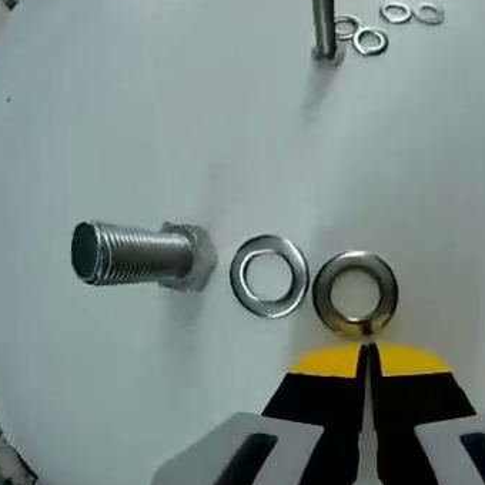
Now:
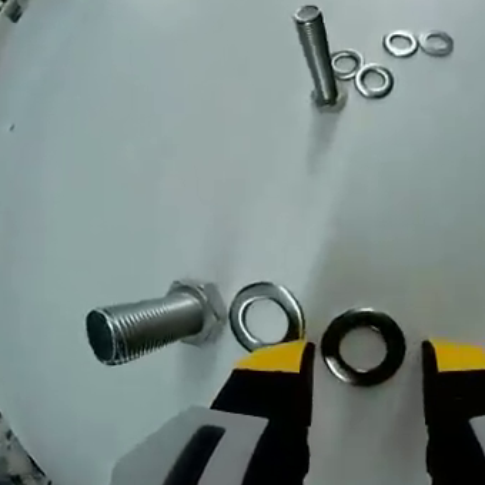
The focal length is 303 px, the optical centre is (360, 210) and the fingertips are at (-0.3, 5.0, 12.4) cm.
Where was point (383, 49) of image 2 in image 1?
[379, 16]
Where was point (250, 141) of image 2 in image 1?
[250, 92]
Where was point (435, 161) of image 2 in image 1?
[427, 115]
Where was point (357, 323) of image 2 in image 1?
[350, 266]
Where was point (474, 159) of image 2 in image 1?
[463, 115]
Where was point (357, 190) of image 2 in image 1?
[352, 141]
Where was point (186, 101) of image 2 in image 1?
[188, 59]
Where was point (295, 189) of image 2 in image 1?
[293, 136]
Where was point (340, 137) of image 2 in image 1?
[336, 90]
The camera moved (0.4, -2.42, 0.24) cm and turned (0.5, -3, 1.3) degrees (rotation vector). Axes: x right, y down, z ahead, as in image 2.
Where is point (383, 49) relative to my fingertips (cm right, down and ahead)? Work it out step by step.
Same point in image 1: (379, 16)
Lens distortion: too large to triangulate
Depth by eye ≈ 14.8 cm
Right of the camera ≈ 1.2 cm
Down from the camera ≈ -8.8 cm
From the fingertips = (right, down, depth) − fingertips = (1.2, -8.8, 14.8) − (-0.3, 5.0, 12.4) = (1.5, -13.8, 2.4) cm
Would the fingertips close on that exact spot? no
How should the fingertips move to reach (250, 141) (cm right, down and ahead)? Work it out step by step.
Same point in image 1: (250, 92)
Lens distortion: too large to triangulate
Depth by eye ≈ 14.2 cm
Right of the camera ≈ -5.5 cm
Down from the camera ≈ -3.4 cm
From the fingertips = (right, down, depth) − fingertips = (-5.5, -3.4, 14.2) − (-0.3, 5.0, 12.4) = (-5.2, -8.4, 1.8) cm
Would the fingertips close on that exact spot? no
